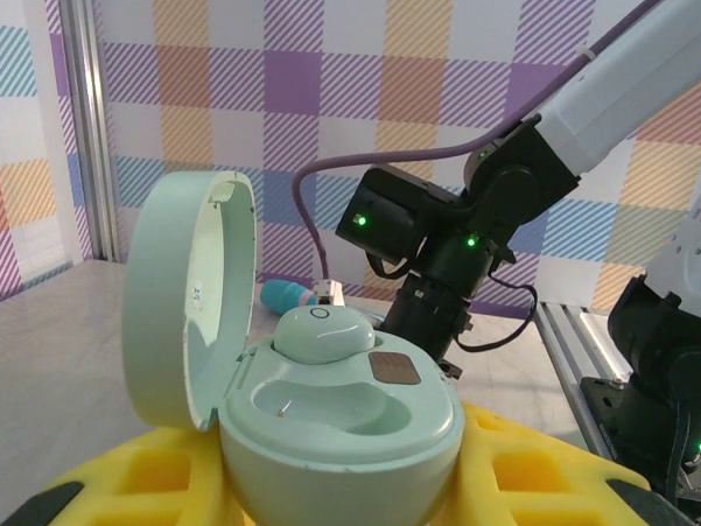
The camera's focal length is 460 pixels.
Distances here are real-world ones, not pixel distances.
Measured point to point, point x=215, y=429 and point x=219, y=155 are 0.717 meters apart.
Along the camera's viewing axis, point x=195, y=131 is 0.729 meters out.
Along the camera's viewing axis, point x=476, y=57 is 0.625 meters out.
